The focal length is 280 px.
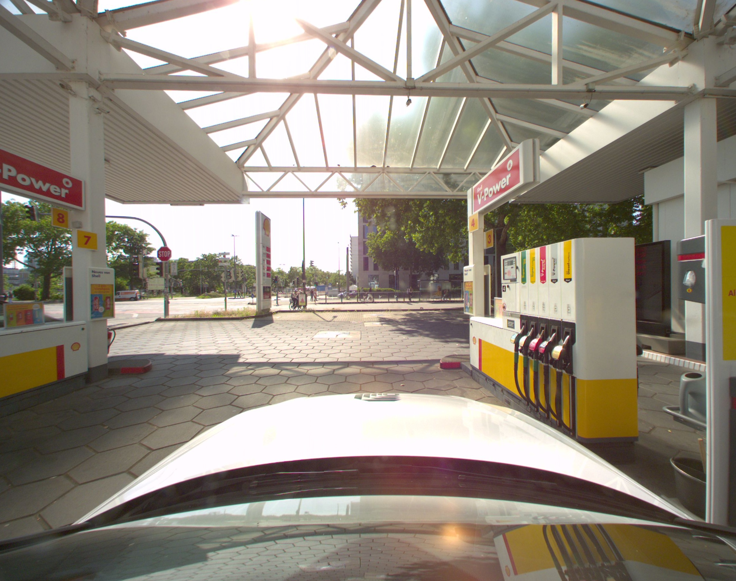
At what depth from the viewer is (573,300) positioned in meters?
2.42

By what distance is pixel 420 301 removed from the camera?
3163cm

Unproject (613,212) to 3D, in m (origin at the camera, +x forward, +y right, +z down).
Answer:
(13.81, 12.07, -3.77)

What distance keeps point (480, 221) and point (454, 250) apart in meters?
23.8

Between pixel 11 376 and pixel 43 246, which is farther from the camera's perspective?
pixel 43 246

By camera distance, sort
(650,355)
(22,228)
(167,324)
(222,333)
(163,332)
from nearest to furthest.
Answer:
(650,355)
(222,333)
(163,332)
(167,324)
(22,228)

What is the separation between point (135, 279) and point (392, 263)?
5205 centimetres

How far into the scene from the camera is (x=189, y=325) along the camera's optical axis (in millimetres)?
12037

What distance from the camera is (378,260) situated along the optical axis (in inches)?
2256

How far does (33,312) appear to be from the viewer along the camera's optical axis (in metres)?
3.89

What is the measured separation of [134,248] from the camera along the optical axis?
2114 inches

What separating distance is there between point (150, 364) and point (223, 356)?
1365 mm

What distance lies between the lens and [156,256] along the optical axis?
16109 millimetres

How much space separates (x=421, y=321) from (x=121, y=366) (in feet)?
34.6

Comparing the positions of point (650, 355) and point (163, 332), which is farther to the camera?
point (163, 332)

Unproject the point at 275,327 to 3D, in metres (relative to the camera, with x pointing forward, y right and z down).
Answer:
(11.11, -3.93, 1.54)

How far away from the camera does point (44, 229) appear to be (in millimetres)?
43028

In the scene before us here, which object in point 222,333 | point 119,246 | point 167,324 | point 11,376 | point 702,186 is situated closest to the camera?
point 11,376

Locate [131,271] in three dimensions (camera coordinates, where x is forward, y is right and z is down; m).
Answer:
(55.58, -48.78, -3.45)

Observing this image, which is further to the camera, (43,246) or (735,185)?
(43,246)

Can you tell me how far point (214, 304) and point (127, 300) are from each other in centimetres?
2868

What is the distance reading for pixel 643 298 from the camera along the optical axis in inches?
252

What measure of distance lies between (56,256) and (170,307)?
35.3 metres
